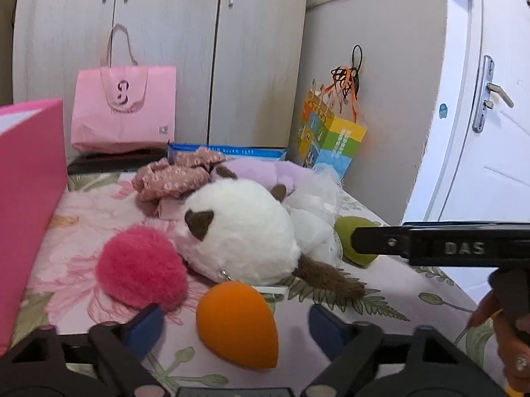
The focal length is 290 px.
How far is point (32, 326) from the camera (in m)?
0.147
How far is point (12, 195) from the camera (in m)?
0.156
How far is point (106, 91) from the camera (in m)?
0.725
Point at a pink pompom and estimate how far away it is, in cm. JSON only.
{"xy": [141, 269], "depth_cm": 16.4}
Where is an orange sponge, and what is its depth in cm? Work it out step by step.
Position in the image: (235, 319)
Edges: (233, 281), (239, 364)
Span in the image = √((239 − 233)² + (364 − 281)²) = 83 px
Real span ≈ 4.5 cm
Distance = focal length × real span / span in the image = 290 × 4.5 / 83 = 15.7 cm
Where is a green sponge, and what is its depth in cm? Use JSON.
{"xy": [346, 225], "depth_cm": 24.1}
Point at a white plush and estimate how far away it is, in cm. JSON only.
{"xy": [250, 241], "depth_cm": 17.8}
